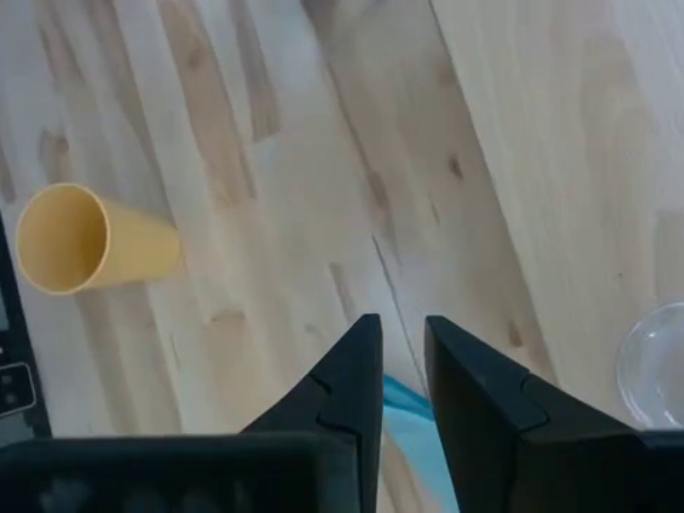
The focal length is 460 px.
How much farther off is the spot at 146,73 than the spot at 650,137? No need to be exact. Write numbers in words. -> Twenty-five centimetres.
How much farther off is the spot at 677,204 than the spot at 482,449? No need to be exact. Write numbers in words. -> Fourteen centimetres.
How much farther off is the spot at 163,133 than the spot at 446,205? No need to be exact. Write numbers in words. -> Seven centimetres.
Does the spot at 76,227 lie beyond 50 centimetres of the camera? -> Nope.
